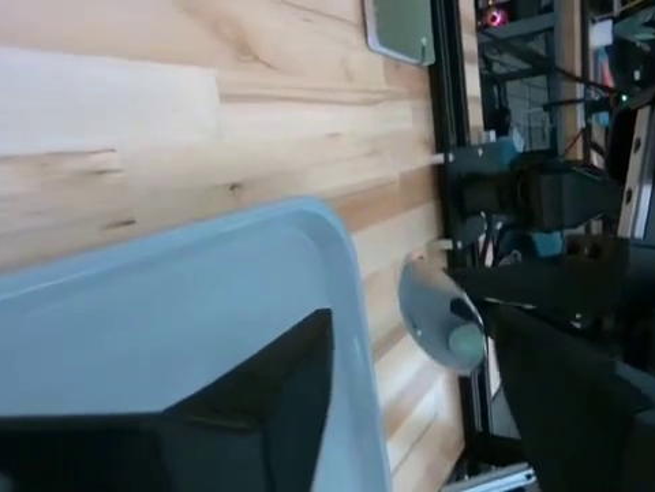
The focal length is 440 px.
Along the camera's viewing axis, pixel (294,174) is 13.3 inches out.
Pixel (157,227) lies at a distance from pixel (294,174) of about 4.6 inches.
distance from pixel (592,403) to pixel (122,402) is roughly 9.1 inches
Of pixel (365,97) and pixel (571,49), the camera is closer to pixel (365,97).
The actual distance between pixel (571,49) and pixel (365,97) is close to 55.3 inches.
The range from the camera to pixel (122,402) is 9.2 inches.
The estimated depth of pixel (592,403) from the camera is 2.4 inches.
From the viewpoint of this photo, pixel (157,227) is 9.9 inches away.
